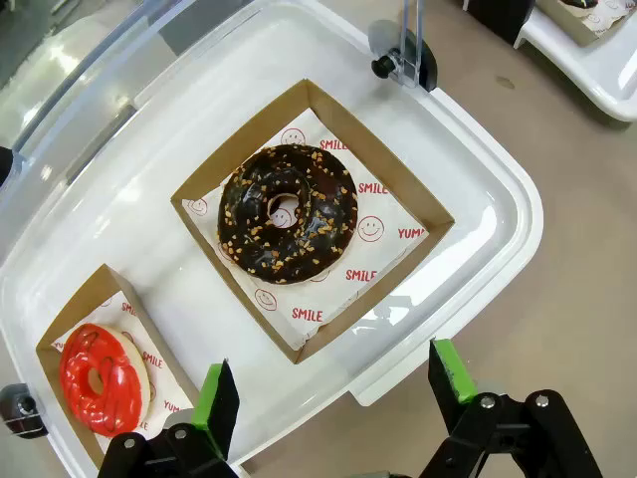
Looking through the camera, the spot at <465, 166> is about 9.0 inches away.
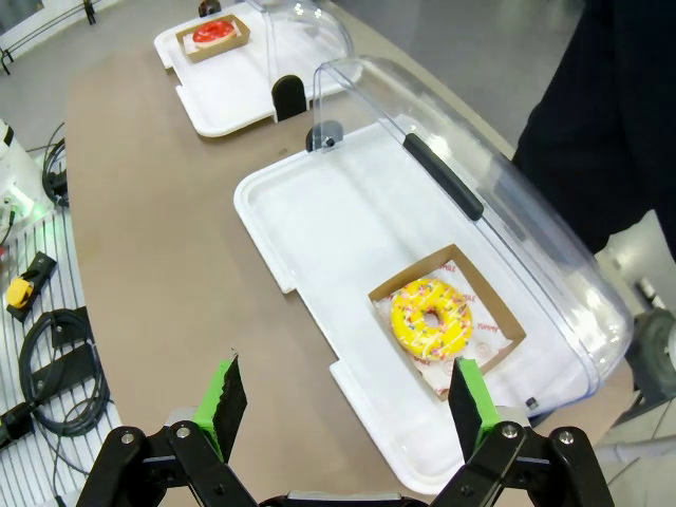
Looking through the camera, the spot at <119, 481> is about 2.8 inches away.
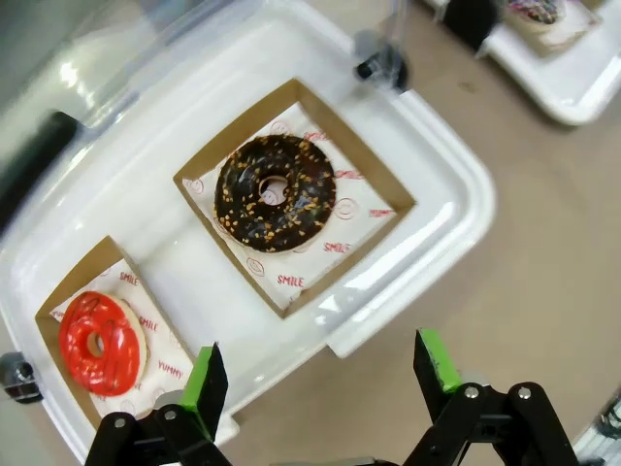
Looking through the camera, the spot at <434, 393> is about 4.2 inches away.
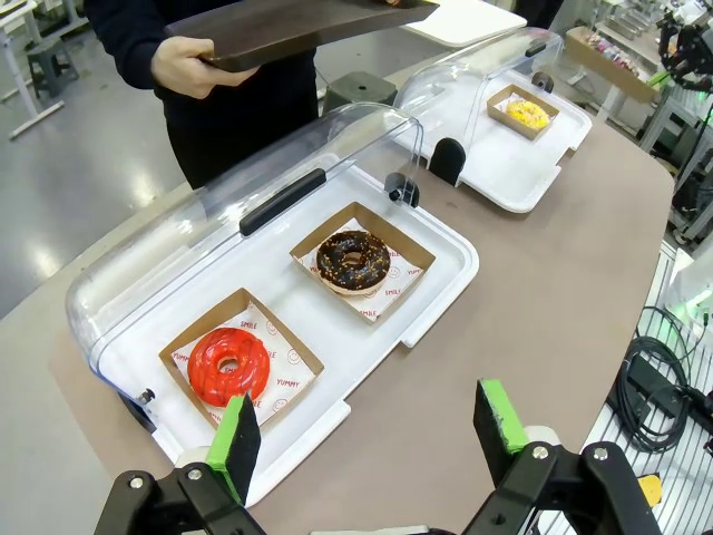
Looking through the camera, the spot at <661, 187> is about 28.4 inches away.
